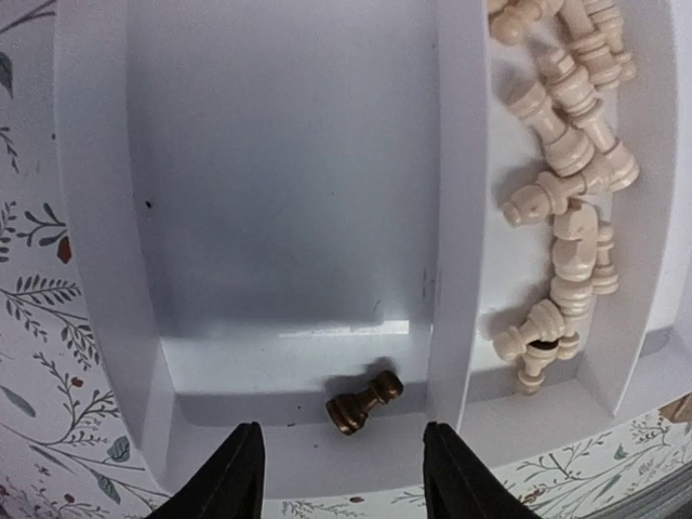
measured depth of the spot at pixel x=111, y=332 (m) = 0.09
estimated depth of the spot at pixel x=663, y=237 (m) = 0.10
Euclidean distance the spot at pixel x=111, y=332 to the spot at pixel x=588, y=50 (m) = 0.18
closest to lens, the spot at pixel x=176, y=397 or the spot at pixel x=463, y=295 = spot at pixel x=463, y=295
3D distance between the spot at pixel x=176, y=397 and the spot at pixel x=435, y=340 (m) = 0.10
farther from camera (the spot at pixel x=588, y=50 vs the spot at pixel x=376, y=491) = spot at pixel x=376, y=491
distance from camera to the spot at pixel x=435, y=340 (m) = 0.13
